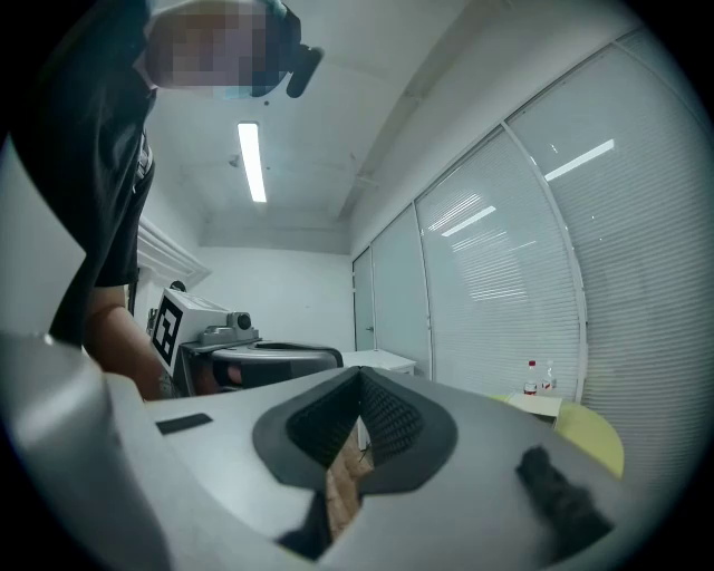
<question>Is the camera more than 3 m away from pixel <445, 282>?</question>
<answer>Nope</answer>
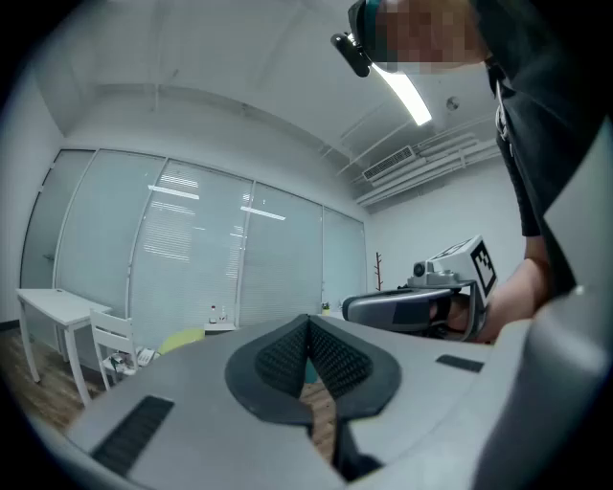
<question>Is the camera more than 3.7 m away from pixel <260, 300>?</question>
<answer>Nope</answer>
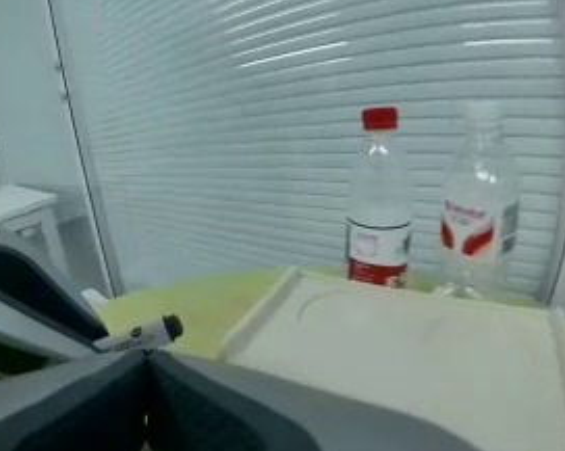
<question>Is the camera more than 1 m away from pixel <279, 252>?</question>
<answer>Nope</answer>
